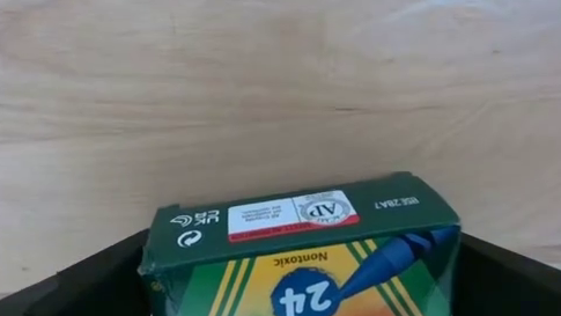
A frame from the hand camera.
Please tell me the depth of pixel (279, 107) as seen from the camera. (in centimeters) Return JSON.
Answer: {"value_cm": 10.1}
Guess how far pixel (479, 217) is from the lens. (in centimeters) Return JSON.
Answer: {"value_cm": 11.7}
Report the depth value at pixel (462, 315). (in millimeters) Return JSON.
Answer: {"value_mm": 92}
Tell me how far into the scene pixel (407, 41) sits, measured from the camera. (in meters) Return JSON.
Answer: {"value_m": 0.099}
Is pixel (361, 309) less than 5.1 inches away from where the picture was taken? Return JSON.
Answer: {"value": true}
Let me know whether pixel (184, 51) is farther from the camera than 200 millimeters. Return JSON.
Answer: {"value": false}
